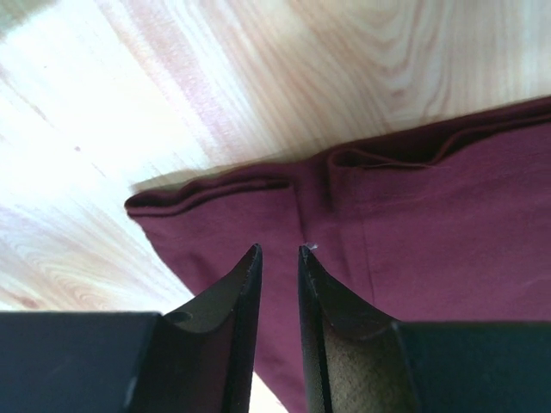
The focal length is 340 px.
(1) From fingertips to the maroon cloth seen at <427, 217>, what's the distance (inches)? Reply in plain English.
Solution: Around 2.6 inches, I'd say.
